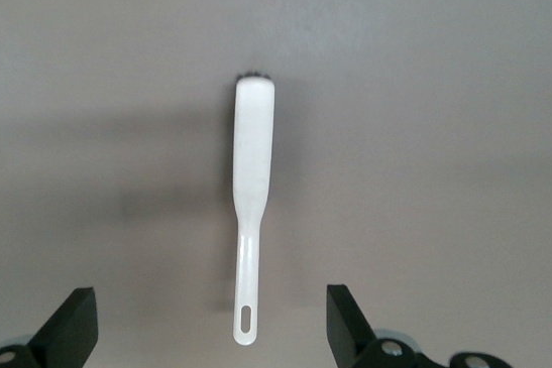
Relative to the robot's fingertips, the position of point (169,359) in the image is lower.
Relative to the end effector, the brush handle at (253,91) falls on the right.
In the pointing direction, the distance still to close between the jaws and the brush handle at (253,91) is 9.3 in.
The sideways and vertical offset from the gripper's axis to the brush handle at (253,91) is 1.1 in to the right and 3.6 in up.
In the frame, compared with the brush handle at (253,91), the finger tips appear lower.
